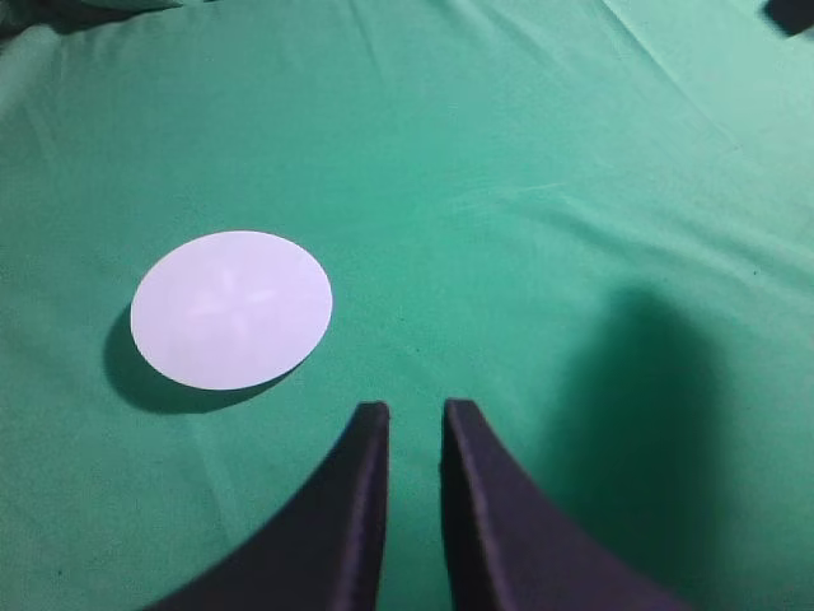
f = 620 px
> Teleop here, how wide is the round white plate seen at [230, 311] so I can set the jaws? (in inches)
4.6
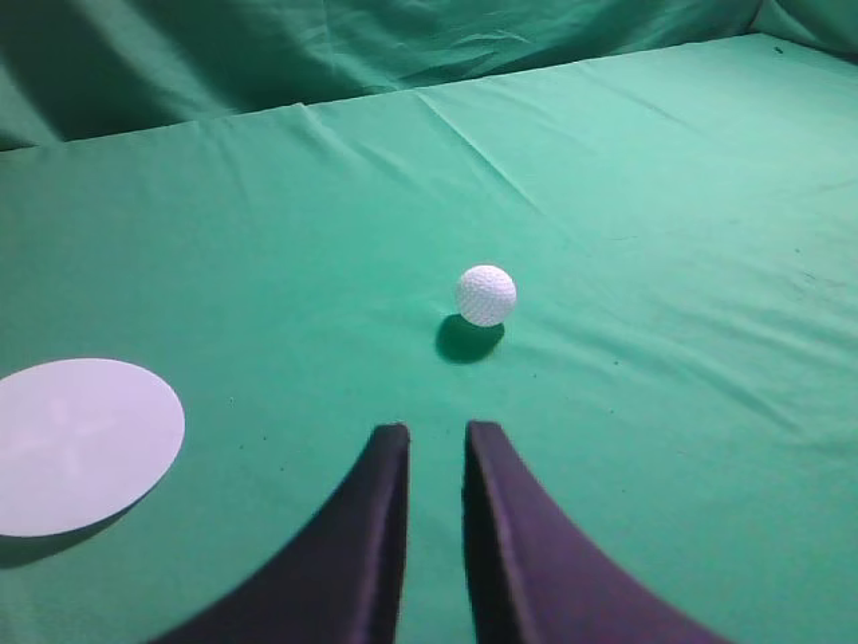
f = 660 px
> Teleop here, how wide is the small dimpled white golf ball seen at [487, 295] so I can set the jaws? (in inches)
1.5
